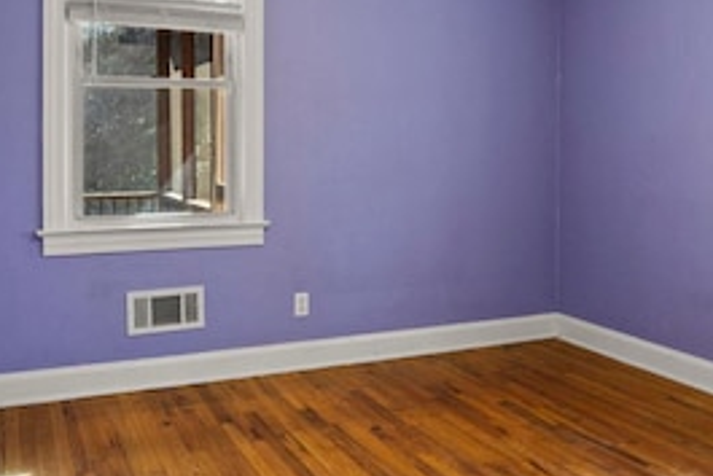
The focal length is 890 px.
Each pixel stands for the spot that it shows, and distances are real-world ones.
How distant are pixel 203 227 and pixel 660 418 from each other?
2406 millimetres

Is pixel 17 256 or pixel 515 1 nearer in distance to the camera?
pixel 17 256

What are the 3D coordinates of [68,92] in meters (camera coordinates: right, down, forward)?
(-1.39, -0.72, 4.37)

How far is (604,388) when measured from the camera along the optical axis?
4538 millimetres

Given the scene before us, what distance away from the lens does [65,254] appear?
446cm

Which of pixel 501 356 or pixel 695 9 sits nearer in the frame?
pixel 695 9

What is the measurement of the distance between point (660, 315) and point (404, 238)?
4.83ft

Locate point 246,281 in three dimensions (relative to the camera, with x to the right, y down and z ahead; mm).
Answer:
(-574, 207, 4836)

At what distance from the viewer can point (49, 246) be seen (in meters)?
4.43

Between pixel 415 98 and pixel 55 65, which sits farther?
pixel 415 98

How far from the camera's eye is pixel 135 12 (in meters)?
4.42

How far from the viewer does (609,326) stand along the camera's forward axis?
5.15 meters

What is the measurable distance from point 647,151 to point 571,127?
27.6 inches

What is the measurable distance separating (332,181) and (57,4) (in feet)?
5.55

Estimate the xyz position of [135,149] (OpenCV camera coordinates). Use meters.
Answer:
(-1.12, -0.47, 4.63)

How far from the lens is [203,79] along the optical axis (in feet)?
15.4

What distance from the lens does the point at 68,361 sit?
4.53 meters

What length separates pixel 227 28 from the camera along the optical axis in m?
4.62

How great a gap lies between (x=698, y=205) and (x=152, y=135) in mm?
2821

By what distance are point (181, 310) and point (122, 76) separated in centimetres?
123

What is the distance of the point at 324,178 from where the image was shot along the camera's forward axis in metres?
4.97
